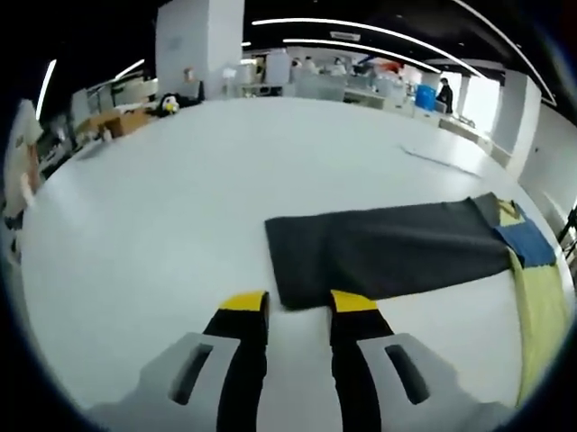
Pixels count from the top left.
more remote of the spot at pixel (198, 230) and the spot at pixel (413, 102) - the spot at pixel (413, 102)
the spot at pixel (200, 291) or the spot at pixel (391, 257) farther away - the spot at pixel (391, 257)
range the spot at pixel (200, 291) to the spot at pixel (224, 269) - 27 mm
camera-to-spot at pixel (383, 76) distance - 4422 mm
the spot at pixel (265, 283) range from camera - 133 mm
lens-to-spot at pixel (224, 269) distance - 138 mm
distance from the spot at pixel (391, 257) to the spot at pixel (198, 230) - 180 mm
